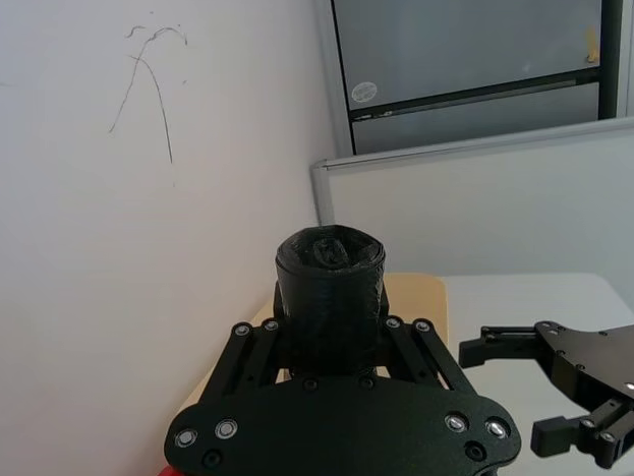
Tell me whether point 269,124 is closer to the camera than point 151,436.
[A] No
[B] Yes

[A] No

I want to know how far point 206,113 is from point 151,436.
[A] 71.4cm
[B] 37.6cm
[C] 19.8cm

[B] 37.6cm

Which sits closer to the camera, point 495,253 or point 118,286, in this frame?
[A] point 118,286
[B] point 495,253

[A] point 118,286

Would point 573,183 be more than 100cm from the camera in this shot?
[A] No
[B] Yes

[A] No

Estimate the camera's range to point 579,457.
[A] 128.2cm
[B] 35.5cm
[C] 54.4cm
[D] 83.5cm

[B] 35.5cm

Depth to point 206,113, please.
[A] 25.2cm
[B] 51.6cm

[B] 51.6cm

